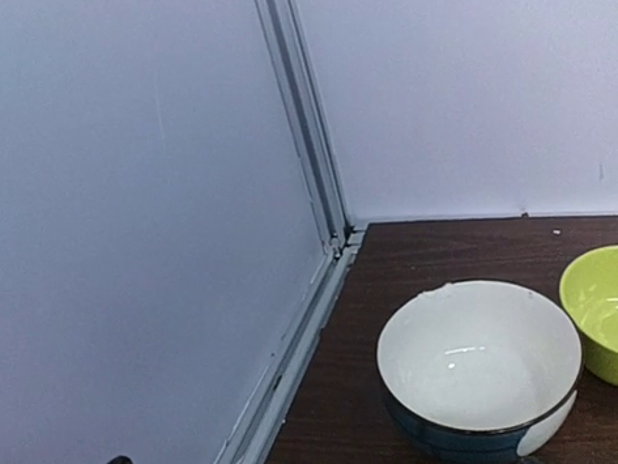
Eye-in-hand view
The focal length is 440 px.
How far is the spot at pixel (405, 454) from where the picture was taken (cm)? Digits only. Answer: 23.3
Determine the distance from the spot at pixel (433, 195) to the spot at pixel (81, 294). (Unit: cm) Digits only. Answer: 38.8
Say which is more distant from the camera: the spot at pixel (166, 66) or the spot at pixel (433, 195). Answer: spot at pixel (433, 195)
Could you check if the spot at pixel (254, 86) is closer to the camera than 30 cm? Answer: No.
Say the depth of the spot at pixel (323, 446). (Unit: cm) Digits only. Answer: 25.3
